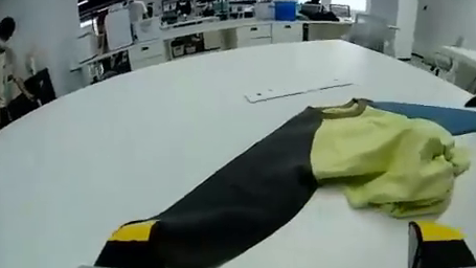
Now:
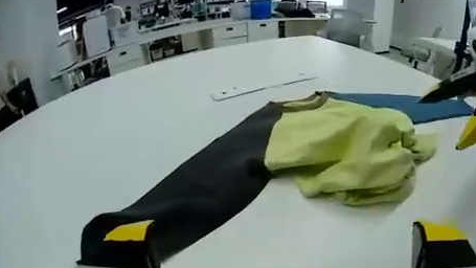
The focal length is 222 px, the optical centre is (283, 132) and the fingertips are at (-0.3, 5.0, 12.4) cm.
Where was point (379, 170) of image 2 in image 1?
[426, 182]
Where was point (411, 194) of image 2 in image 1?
[448, 206]
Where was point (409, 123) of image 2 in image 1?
[448, 136]
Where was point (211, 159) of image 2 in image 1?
[253, 164]
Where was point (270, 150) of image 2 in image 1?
[315, 158]
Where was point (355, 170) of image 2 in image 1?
[404, 182]
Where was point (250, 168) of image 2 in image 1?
[300, 175]
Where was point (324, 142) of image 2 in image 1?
[373, 153]
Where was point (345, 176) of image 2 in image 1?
[394, 188]
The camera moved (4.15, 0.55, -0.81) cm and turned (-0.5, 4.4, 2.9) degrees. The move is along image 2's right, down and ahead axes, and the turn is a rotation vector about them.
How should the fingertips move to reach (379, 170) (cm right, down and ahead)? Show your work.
Match in image 1: (426, 182)
Lens distortion: too large to triangulate
Depth by eye ≈ 23.3 cm
Right of the camera ≈ 10.9 cm
Down from the camera ≈ 4.3 cm
From the fingertips = (right, down, depth) − fingertips = (10.9, 4.3, 23.3) − (-0.3, 5.0, 12.4) = (11.2, -0.7, 10.9) cm
Between the fingers? no
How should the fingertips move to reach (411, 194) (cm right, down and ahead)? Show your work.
Match in image 1: (448, 206)
Lens distortion: too large to triangulate
Depth by eye ≈ 25.0 cm
Right of the camera ≈ 17.0 cm
Down from the camera ≈ 8.2 cm
From the fingertips = (right, down, depth) − fingertips = (17.0, 8.2, 25.0) − (-0.3, 5.0, 12.4) = (17.3, 3.2, 12.6) cm
Between the fingers? no
